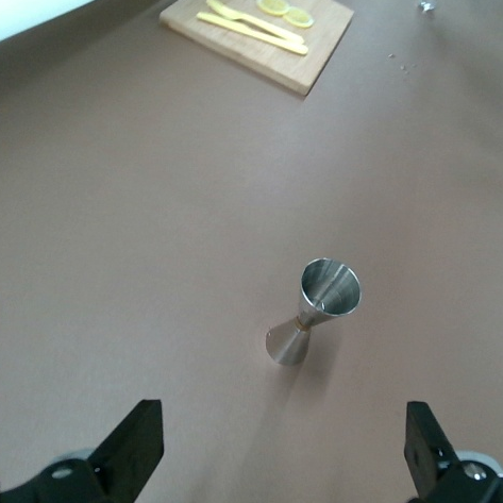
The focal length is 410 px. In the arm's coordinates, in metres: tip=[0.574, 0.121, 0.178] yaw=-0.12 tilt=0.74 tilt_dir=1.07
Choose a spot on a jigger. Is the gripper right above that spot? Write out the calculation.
Jigger: pixel (331, 286)
Where the gripper would land: (221, 466)
Offset right in the picture ≈ 0.060 m
Offset up in the picture ≈ 0.117 m
Picture right, in the arm's axes = (cos(yaw), sin(yaw)) = (cos(-0.12), sin(-0.12)) = (0.993, -0.120)
Picture up, in the arm's axes = (-sin(yaw), cos(yaw)) = (0.120, 0.993)
Move = offset right * picture right + offset up * picture up = 0.060 * (0.993, -0.120) + 0.117 * (0.120, 0.993) = (0.074, 0.109) m
Target = tip + move = (0.574, 0.121) + (0.074, 0.109) = (0.648, 0.230) m
Distance to move = sqrt(0.074^2 + 0.109^2) = 0.132 m
Lined up (within 0.02 m)? 0.132 >= 0.02, so no
